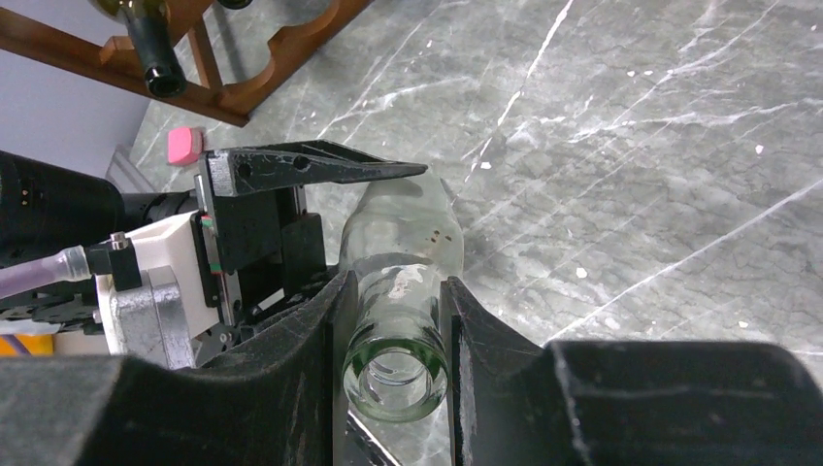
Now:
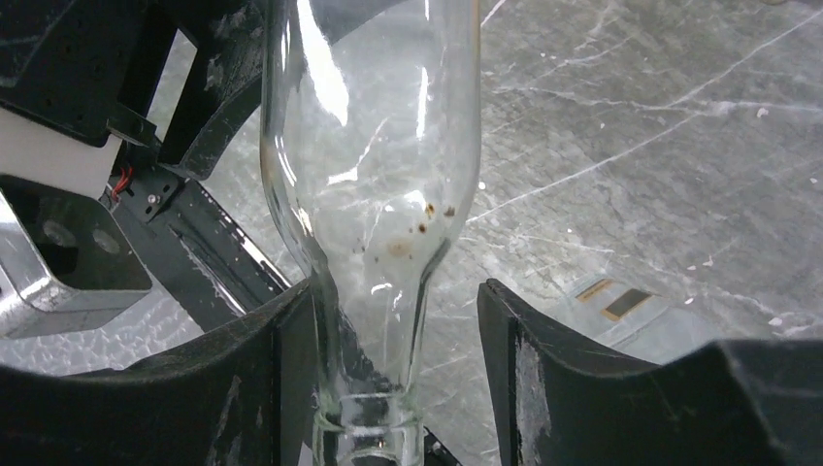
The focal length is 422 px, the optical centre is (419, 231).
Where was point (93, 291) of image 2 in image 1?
moved
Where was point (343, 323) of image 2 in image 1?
moved
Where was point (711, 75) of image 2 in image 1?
out of view
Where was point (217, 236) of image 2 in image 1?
hidden
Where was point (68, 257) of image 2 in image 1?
moved
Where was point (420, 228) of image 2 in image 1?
moved
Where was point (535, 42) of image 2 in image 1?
[615, 60]
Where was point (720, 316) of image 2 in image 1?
out of view
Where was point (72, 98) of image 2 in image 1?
moved
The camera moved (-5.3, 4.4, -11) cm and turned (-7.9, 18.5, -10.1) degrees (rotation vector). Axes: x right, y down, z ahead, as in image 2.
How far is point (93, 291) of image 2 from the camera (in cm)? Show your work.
Same point in image 1: it moved, so can't triangulate
Depth: about 12.4 cm
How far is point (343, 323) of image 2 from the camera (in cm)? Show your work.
Same point in image 1: it moved, so can't triangulate
Depth: about 11.9 cm
